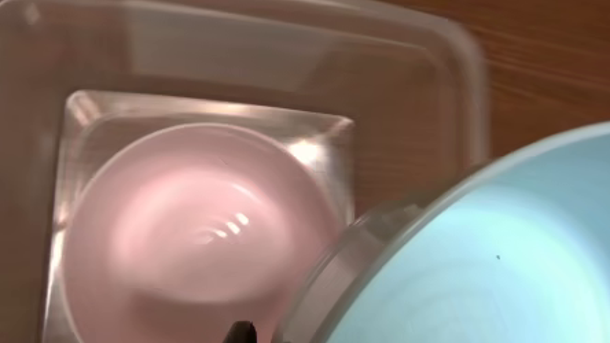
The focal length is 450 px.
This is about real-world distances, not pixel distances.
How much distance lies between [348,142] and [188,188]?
0.325 feet

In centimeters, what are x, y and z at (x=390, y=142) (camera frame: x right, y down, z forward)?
(5.1, -1.8, 27.6)

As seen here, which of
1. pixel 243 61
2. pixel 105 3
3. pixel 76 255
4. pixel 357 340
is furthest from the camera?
pixel 243 61

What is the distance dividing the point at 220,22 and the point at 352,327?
12.2 centimetres

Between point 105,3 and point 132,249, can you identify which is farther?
point 132,249

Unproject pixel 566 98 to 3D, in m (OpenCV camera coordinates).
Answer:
(0.178, -0.050, 0.318)

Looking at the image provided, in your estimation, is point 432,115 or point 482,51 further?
point 482,51

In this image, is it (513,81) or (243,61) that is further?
(513,81)

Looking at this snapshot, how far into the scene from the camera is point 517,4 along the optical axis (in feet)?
1.044

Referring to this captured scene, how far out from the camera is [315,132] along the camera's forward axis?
26.0 centimetres

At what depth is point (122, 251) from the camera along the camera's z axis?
20.3 centimetres

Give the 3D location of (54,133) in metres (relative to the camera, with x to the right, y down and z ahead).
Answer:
(-0.129, -0.019, 0.220)

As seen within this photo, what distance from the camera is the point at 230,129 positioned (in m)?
0.197

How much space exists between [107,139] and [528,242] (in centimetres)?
20.1

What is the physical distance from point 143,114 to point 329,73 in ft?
0.334

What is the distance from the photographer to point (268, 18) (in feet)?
0.546

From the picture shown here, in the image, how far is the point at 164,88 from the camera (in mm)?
230

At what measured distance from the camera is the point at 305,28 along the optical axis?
0.565ft

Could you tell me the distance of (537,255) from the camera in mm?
107

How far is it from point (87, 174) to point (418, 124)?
0.542 ft

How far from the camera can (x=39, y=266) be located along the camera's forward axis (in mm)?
209

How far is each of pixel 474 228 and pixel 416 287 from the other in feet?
0.060

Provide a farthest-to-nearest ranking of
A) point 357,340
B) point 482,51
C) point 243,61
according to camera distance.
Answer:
point 482,51, point 243,61, point 357,340
